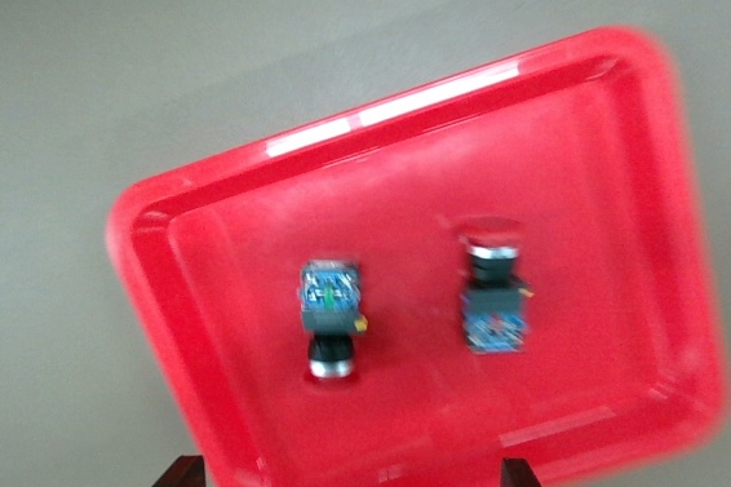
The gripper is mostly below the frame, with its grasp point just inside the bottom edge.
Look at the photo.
the red tray @ (558, 137) ahead of fingertips along the gripper's axis - 15.3 centimeters
shift to point the fingers at the red tray @ (558, 137) - right by 11.5 centimeters; up by 13.6 centimeters
